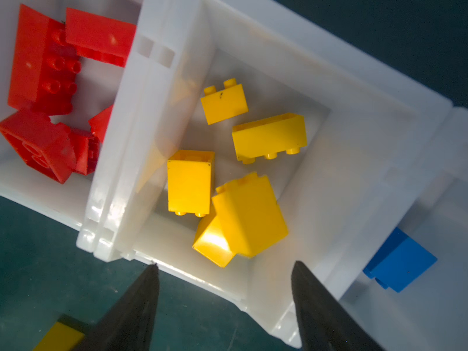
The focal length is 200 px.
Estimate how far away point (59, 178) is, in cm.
14.9
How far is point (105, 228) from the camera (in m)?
0.107
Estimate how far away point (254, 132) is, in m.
0.135
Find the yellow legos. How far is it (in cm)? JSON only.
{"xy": [248, 213], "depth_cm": 11.7}
